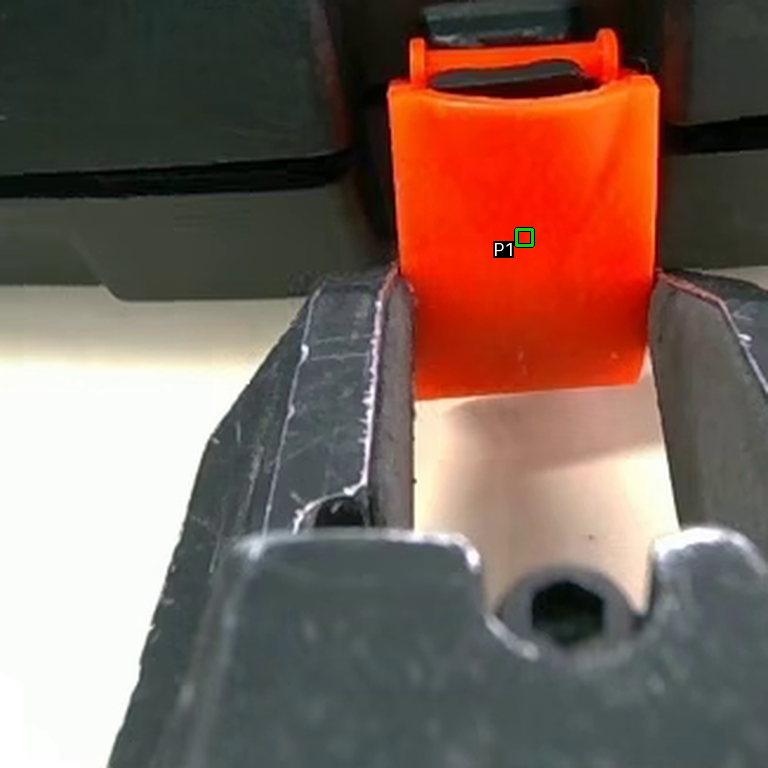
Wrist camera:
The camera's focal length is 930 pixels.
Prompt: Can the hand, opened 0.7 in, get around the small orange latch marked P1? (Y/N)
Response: N

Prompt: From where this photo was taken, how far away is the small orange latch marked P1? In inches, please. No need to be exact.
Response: around 4 in

